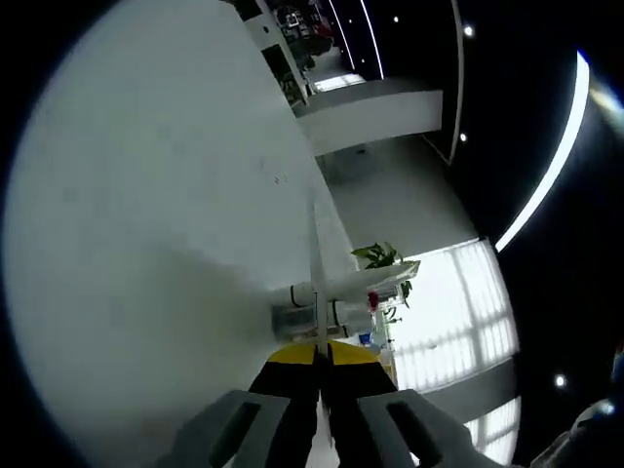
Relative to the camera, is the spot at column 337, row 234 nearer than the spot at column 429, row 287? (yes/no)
Yes
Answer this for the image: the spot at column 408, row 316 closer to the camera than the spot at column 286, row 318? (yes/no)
No
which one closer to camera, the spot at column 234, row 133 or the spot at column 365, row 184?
The spot at column 234, row 133
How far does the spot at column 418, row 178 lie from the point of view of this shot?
2.83 m
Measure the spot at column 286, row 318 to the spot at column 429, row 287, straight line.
2.48 m
